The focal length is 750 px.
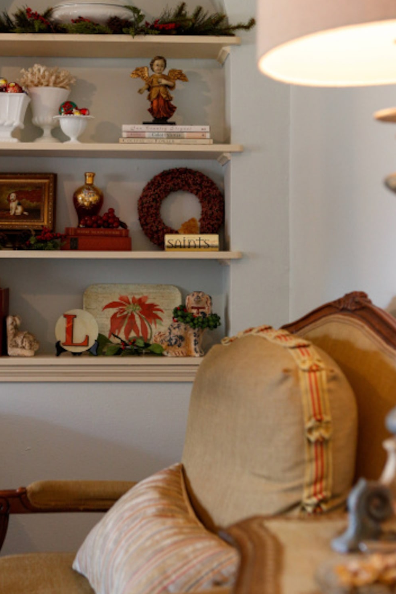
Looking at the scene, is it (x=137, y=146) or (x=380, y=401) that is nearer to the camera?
(x=380, y=401)

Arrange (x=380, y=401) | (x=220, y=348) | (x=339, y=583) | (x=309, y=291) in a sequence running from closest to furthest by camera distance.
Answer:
(x=339, y=583) → (x=380, y=401) → (x=220, y=348) → (x=309, y=291)

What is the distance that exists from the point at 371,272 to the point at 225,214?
1118 mm

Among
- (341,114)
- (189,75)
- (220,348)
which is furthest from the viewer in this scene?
(189,75)

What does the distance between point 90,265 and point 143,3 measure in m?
1.02

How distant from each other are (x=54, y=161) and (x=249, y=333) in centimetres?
153

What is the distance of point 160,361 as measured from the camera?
2.66 m

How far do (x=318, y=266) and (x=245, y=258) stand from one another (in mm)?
441

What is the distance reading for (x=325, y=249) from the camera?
222 centimetres

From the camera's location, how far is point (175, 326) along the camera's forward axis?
273cm

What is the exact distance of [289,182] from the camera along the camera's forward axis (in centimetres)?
269

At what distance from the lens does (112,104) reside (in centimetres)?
284

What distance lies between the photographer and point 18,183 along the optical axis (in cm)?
276

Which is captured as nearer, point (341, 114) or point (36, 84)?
point (341, 114)

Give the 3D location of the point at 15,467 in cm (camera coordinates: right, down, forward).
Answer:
(-65, 61, 270)

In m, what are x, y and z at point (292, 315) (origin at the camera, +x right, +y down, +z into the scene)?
(0.33, 0.06, 2.67)

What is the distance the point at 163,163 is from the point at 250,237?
1.52 ft

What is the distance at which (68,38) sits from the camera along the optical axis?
102 inches

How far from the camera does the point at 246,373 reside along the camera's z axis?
4.57 feet

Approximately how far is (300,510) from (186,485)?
0.40 m

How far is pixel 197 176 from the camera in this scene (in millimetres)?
2785

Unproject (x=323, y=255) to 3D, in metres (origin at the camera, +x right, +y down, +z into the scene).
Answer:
(0.37, -0.12, 2.23)

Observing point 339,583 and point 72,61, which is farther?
point 72,61
